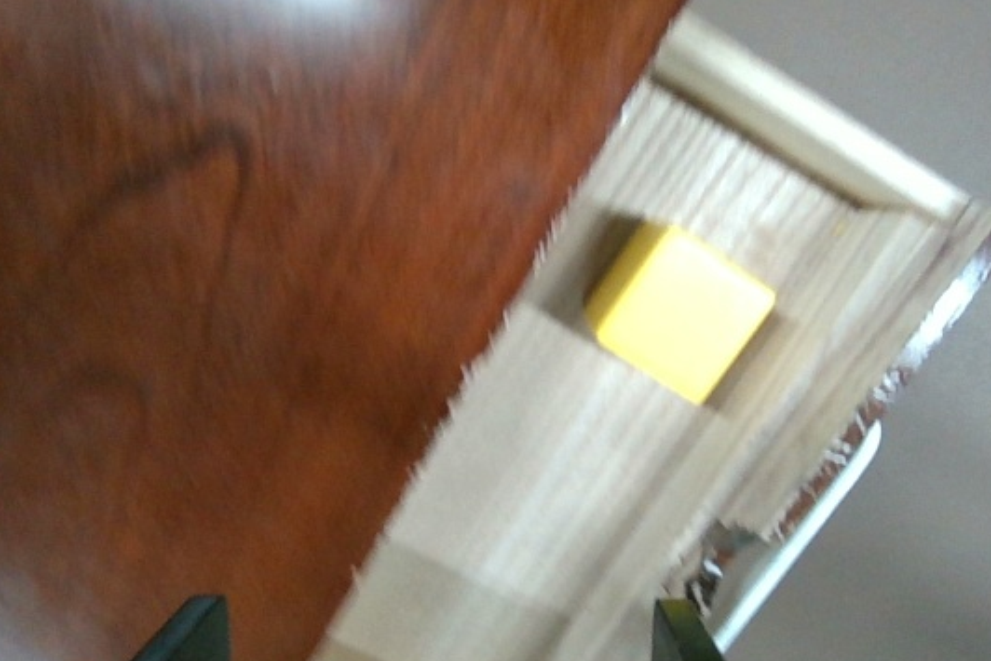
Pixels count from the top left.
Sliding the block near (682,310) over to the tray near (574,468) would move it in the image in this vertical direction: down.
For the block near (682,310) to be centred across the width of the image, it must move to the left.
